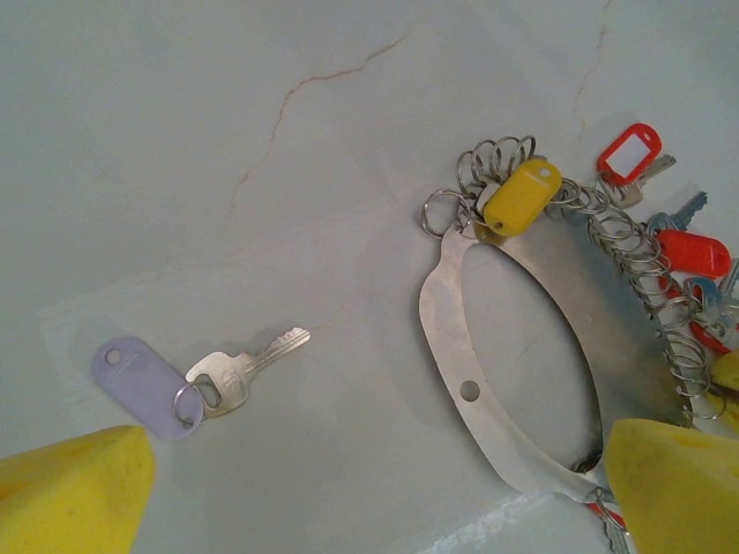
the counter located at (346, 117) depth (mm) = 218
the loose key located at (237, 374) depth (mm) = 188
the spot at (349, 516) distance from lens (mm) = 188
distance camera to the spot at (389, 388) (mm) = 201
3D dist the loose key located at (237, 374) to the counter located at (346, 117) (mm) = 129
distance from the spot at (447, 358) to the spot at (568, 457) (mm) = 76
